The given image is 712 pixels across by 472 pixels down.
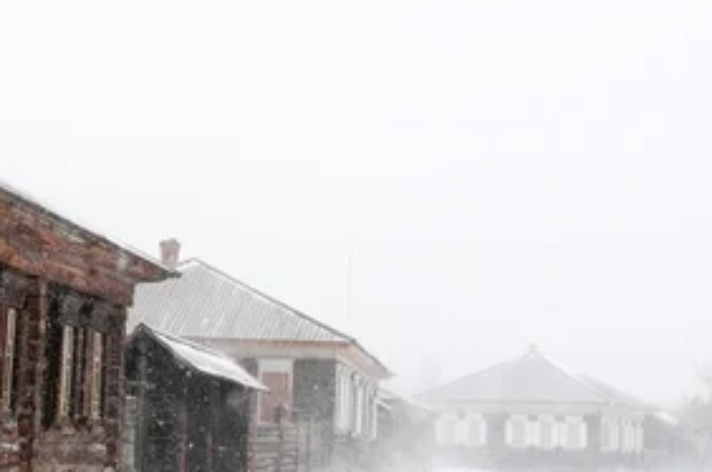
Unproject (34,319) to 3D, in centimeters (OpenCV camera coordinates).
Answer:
(-410, 106, 1611)

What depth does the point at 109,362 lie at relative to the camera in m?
19.2

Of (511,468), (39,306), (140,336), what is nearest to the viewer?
(39,306)

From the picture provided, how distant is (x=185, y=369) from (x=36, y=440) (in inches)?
211

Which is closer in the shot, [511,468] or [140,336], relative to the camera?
[140,336]

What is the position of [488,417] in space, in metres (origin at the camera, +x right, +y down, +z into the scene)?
(7.38, 10.14, 70.93)

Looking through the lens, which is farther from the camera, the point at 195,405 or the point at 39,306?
the point at 195,405

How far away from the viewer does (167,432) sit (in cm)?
2160

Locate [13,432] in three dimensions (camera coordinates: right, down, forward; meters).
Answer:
(-4.25, 2.44, 15.60)

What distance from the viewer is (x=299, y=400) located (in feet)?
127

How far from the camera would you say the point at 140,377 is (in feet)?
69.0

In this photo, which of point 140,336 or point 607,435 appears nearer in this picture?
point 140,336

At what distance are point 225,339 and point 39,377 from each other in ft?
74.0

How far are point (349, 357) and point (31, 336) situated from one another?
2579 cm

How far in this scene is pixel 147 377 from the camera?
21.3m

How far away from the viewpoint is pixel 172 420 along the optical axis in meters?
21.6

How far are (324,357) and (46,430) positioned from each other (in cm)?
2251

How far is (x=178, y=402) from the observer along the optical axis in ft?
71.5

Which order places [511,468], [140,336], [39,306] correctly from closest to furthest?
[39,306], [140,336], [511,468]

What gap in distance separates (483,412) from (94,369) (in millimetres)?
54293

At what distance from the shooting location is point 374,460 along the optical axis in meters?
47.4

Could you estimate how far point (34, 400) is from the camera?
631 inches

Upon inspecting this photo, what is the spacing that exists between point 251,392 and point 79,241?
395 inches
